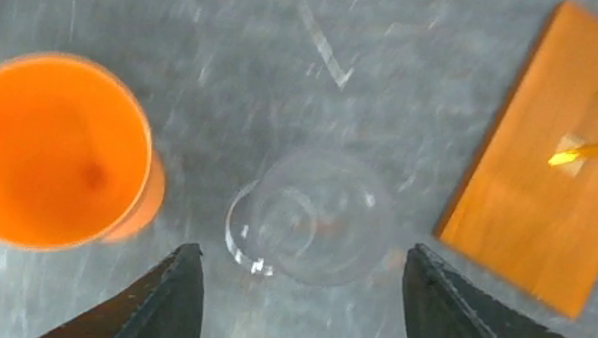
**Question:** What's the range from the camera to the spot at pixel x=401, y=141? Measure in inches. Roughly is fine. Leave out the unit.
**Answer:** 18

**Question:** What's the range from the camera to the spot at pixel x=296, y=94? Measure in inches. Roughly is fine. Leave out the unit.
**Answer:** 18

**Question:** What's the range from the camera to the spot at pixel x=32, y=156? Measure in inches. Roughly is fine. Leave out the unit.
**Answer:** 12

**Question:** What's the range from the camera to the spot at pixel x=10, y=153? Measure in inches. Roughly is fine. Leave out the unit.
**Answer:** 12

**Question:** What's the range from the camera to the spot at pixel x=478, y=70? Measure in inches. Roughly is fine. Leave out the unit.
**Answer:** 19

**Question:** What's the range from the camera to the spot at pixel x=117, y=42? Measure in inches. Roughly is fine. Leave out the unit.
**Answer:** 17

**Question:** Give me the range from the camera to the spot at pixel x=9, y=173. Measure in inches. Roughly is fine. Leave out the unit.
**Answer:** 12

